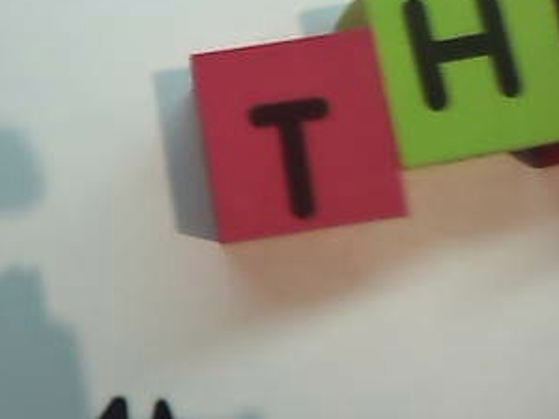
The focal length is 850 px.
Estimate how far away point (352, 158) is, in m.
0.229
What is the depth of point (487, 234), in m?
0.274
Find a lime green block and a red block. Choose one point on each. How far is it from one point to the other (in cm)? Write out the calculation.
Lime green block: at (475, 68), depth ≈ 23.4 cm
Red block: at (301, 152), depth ≈ 22.9 cm
Difference in the image plane ≈ 5.3 cm
Depth difference = 23.4 − 22.9 = 0.5 cm
Distance = √(difference in the image plane² + depth difference²) = √(5.3² + 0.5²) = 5.3 cm
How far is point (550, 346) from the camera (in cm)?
26.8
